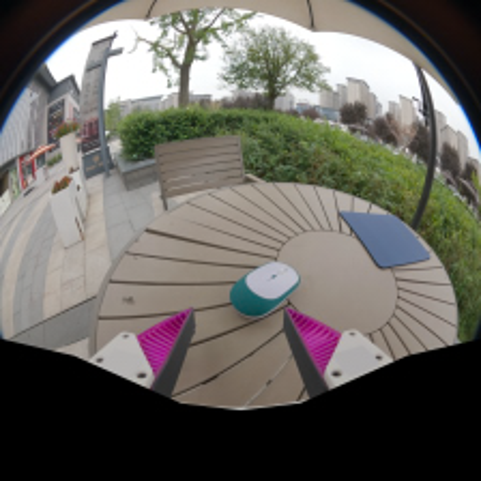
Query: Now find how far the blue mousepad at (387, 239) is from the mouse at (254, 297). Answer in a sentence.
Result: They're about 14.4 inches apart.
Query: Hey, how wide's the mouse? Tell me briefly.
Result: The mouse: about 2.1 inches.
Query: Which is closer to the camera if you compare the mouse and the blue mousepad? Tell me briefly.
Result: Closer: the mouse
